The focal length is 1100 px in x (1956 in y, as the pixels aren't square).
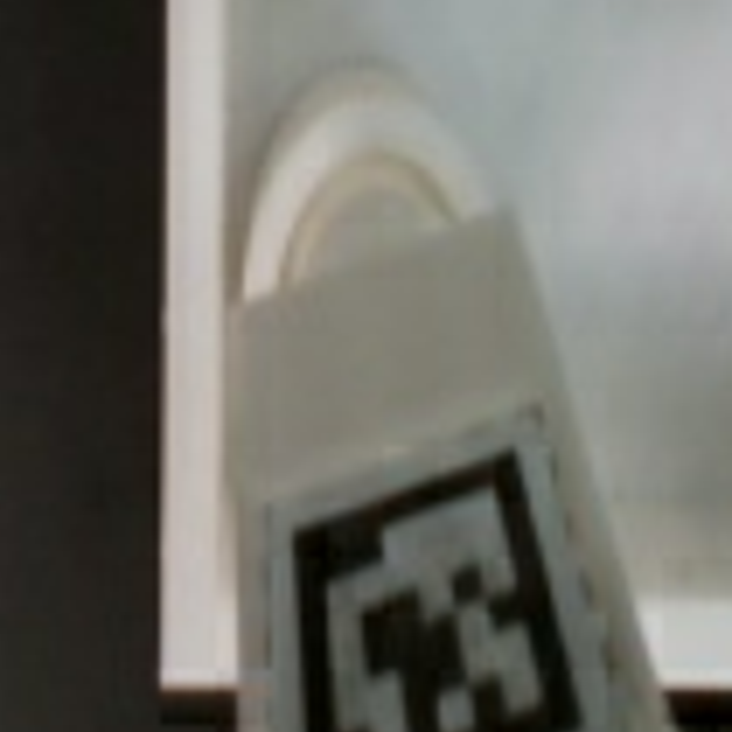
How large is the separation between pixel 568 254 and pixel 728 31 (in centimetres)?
3.0

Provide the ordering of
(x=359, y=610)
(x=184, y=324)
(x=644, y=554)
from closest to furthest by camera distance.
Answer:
1. (x=359, y=610)
2. (x=184, y=324)
3. (x=644, y=554)

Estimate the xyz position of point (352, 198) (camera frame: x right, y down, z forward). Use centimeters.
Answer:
(-0.2, -1.1, 13.0)

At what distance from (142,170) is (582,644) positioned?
0.092m

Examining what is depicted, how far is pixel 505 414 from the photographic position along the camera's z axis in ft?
0.311

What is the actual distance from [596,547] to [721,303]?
0.285 feet

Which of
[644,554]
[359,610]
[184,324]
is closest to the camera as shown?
[359,610]

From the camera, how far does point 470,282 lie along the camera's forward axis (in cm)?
10.5

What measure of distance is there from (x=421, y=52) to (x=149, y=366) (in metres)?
0.046

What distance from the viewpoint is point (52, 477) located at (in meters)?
0.160

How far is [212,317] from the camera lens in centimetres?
13.0

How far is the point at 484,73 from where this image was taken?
156 mm

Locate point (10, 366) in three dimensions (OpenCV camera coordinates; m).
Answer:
(-0.050, 0.000, 0.157)

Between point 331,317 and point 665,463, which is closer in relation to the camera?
point 331,317

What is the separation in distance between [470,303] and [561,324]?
2.40 inches

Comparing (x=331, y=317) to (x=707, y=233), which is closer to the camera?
(x=331, y=317)

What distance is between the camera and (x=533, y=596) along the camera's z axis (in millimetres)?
84

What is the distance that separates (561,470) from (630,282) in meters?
0.076

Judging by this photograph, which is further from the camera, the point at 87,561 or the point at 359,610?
the point at 87,561

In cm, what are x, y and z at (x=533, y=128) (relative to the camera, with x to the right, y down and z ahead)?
(2.4, -1.9, 15.7)

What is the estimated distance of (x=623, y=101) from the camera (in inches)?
6.23

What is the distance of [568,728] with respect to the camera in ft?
0.253

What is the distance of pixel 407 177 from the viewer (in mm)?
131
